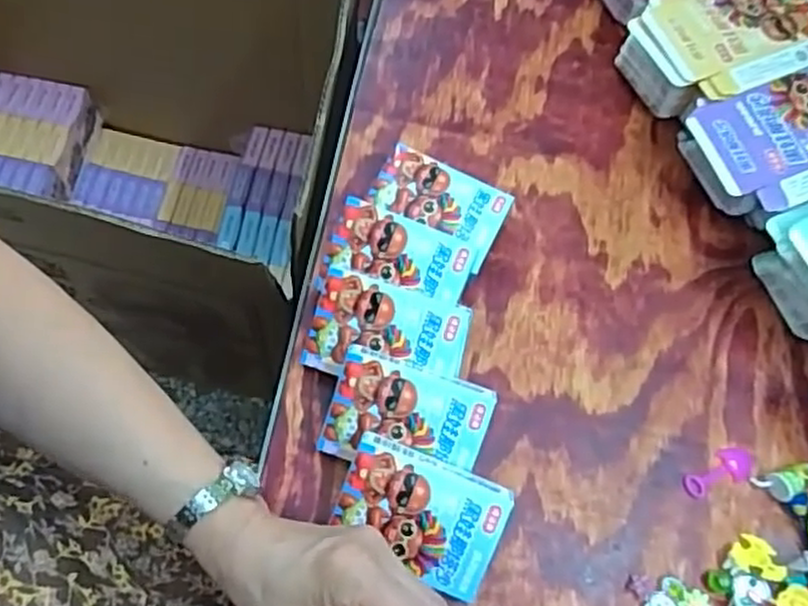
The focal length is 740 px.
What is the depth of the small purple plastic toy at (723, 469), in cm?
46.7
